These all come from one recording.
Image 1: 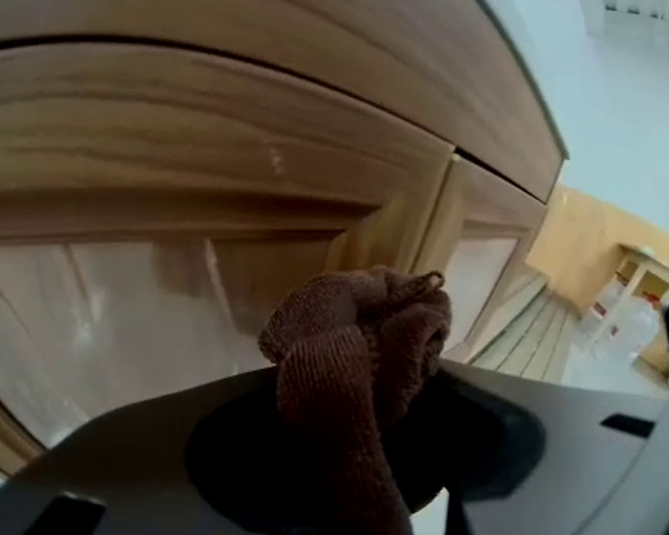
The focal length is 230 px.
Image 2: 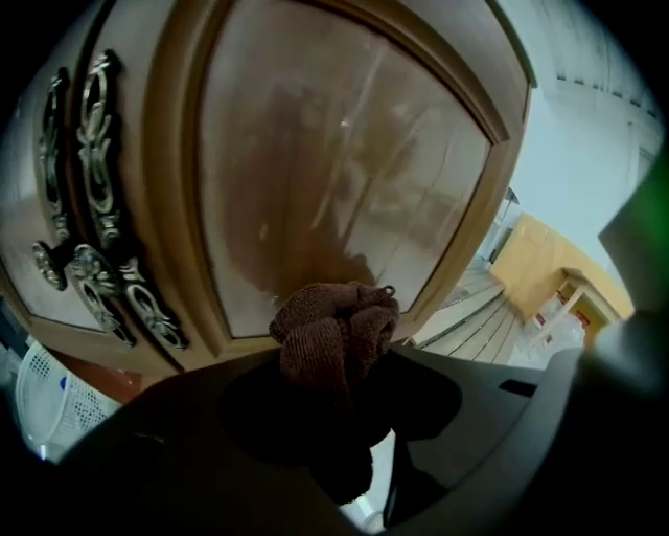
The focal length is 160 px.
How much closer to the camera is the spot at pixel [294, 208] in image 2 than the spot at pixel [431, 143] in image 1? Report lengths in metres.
0.024
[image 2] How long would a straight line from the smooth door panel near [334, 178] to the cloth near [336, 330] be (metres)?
0.069
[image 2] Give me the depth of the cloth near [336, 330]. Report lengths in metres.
0.071
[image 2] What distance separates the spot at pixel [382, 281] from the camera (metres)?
0.119
